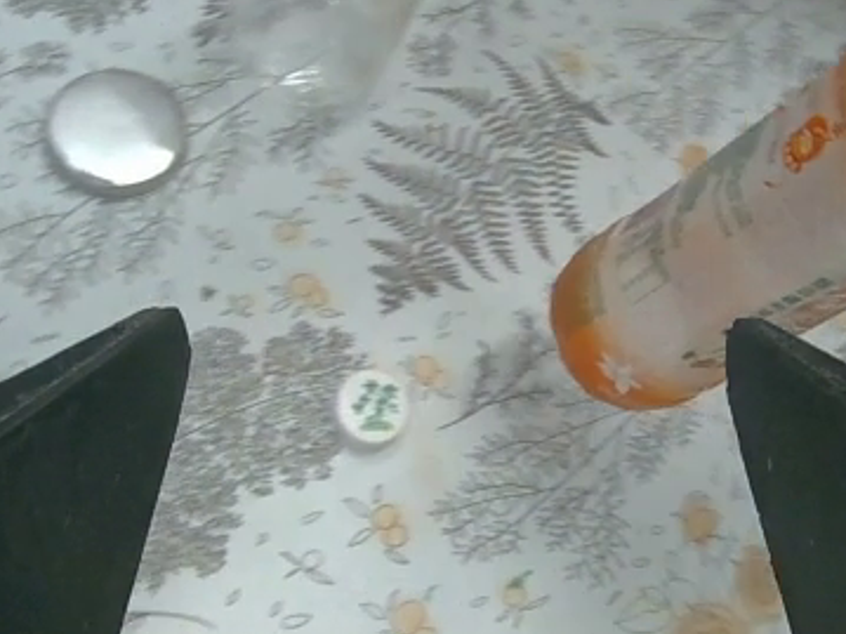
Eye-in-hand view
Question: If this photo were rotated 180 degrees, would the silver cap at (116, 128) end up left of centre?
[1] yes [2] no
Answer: [2]

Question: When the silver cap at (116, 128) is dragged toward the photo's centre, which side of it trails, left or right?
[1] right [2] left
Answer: [2]

